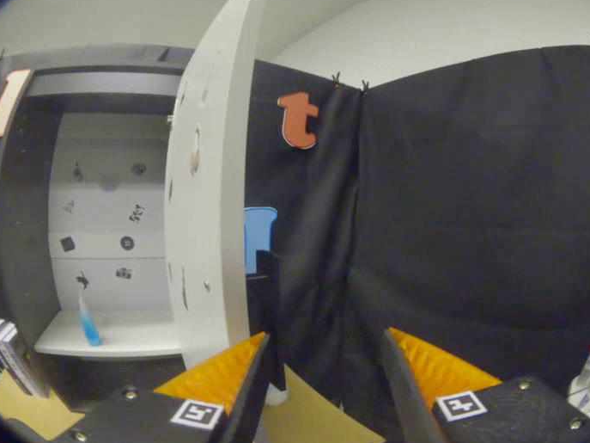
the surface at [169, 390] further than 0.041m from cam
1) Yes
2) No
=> 1)
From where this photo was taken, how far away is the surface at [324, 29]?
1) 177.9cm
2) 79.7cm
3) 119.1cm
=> 1)
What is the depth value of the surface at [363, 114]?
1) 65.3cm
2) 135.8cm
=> 2)
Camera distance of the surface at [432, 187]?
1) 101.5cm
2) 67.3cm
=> 1)
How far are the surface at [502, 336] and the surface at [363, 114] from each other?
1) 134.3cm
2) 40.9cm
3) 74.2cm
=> 1)
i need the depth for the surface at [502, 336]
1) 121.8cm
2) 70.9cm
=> 2)
